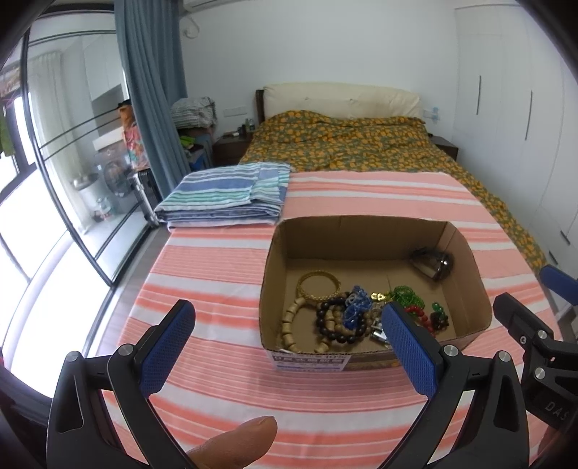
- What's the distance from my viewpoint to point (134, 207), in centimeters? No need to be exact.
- I'd say 167 centimeters.
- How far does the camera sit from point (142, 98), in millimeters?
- About 1102 millimeters from the camera.
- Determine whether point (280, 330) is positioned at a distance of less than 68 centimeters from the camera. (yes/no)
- Yes
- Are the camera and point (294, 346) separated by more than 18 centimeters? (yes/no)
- Yes
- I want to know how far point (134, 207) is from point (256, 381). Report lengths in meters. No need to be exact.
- That's roughly 2.01 meters.
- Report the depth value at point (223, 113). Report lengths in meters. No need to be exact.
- Roughly 2.13 meters from the viewpoint.
